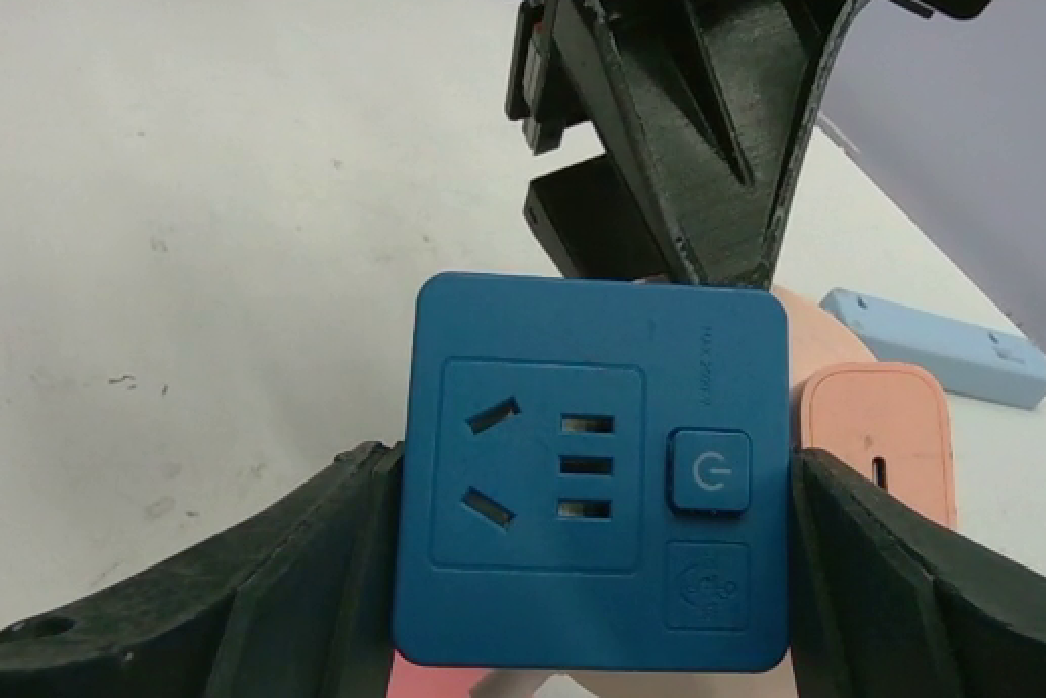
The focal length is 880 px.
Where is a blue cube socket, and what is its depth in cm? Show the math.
Pixel: (593, 488)
Edges: (588, 668), (603, 282)
Size in the image = √((603 − 588)² + (668 − 282)²) = 386 px
Real size ≈ 5.6 cm
Depth = focal length × real size ÷ size in the image = 880 × 5.6 ÷ 386 = 12.8 cm
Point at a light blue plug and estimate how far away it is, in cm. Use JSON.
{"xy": [988, 367], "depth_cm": 55.4}
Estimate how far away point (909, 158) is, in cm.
77.0
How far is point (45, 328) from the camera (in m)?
0.349
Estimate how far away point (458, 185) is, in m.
0.520
